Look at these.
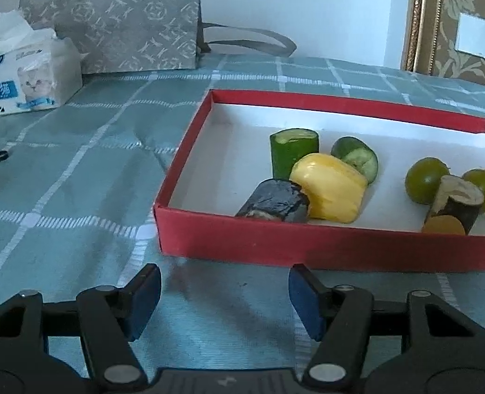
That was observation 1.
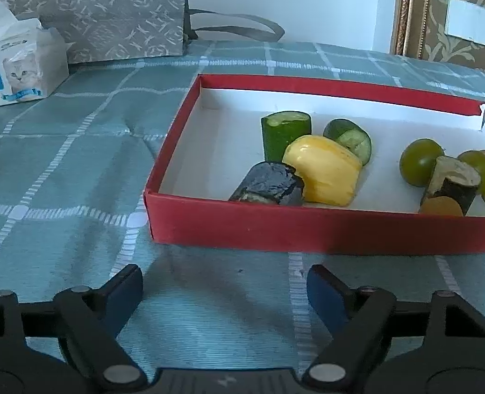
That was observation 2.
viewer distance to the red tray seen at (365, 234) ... 169 millimetres
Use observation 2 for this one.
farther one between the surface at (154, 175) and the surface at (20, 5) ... the surface at (20, 5)
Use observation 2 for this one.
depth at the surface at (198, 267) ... 173 millimetres
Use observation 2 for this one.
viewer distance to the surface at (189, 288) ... 162 millimetres
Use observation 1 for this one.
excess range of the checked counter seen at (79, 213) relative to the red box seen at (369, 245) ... 47 millimetres
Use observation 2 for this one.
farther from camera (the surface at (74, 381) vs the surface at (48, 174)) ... the surface at (48, 174)
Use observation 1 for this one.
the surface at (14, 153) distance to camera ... 279 millimetres
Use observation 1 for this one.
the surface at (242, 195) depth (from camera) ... 237 millimetres
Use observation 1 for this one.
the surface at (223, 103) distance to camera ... 324 millimetres
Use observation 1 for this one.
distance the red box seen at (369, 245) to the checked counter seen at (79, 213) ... 180 millimetres
